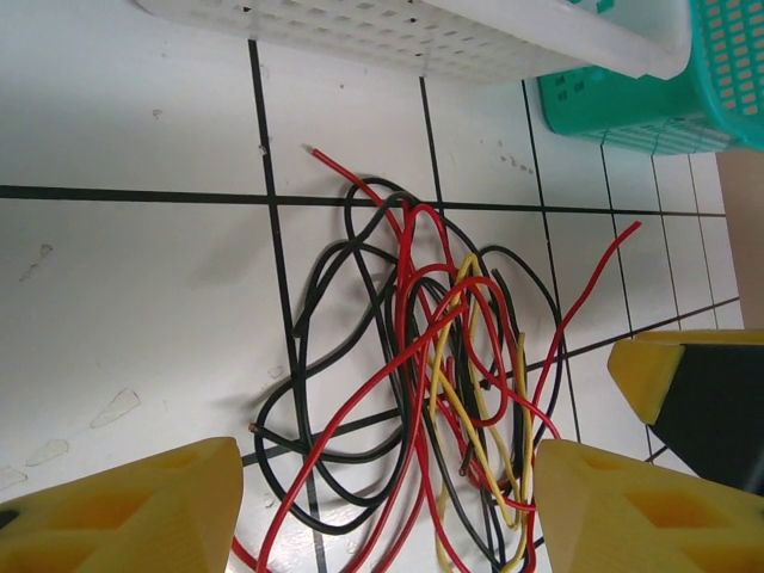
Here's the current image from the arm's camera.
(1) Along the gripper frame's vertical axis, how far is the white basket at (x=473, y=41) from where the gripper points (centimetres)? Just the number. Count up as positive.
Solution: +7.8
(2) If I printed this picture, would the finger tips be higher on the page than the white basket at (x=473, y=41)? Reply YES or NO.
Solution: NO
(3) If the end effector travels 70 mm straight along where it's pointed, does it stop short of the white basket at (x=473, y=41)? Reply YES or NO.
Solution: YES
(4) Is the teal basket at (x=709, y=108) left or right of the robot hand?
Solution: right
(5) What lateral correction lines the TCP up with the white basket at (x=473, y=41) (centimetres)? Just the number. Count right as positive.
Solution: +3.6
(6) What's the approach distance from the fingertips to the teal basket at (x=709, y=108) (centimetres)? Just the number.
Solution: 18.1
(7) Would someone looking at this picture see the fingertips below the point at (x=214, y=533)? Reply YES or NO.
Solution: NO
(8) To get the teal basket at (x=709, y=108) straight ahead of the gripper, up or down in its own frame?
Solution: up
